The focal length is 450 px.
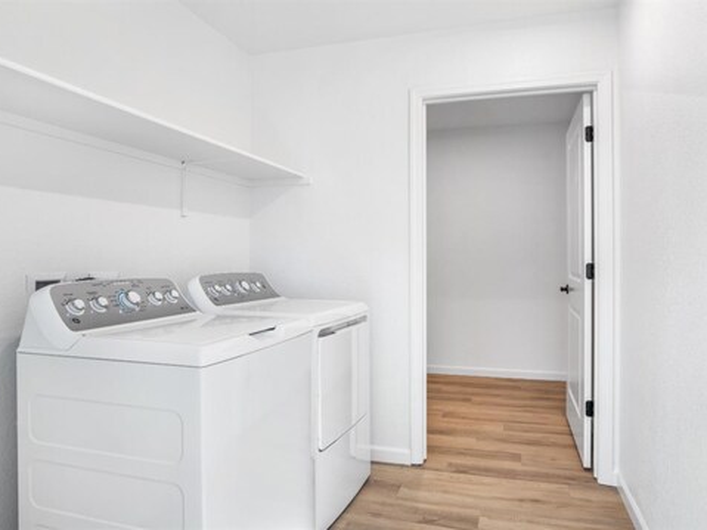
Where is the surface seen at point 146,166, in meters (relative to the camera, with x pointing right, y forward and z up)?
(-0.88, 1.97, 0.42)

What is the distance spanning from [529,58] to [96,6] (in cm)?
191

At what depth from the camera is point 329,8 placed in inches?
85.5

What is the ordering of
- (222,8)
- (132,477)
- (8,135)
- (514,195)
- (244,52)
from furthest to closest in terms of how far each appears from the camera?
(514,195), (244,52), (222,8), (8,135), (132,477)

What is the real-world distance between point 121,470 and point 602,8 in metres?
2.69

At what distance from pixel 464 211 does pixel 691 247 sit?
9.75 feet

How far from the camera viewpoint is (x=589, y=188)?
87.3 inches

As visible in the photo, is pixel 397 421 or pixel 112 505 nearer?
pixel 112 505

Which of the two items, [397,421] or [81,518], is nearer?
[81,518]

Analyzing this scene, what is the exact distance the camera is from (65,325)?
1.29 metres

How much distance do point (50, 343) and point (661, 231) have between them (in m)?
1.95

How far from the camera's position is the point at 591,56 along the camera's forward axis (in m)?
2.12

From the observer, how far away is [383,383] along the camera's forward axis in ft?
8.04

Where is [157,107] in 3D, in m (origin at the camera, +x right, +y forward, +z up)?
(-0.87, 2.05, 0.70)

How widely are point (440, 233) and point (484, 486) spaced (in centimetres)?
252

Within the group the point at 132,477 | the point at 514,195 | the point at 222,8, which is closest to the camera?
the point at 132,477

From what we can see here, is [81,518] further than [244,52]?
No

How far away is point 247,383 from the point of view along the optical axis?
4.33 feet

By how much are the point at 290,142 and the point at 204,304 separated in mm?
1177

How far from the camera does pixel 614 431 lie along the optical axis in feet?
6.95

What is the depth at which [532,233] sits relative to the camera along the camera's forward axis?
397cm

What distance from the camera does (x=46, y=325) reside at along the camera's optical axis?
1.30 metres

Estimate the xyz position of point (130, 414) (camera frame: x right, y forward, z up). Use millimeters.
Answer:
(-585, 1220, -393)
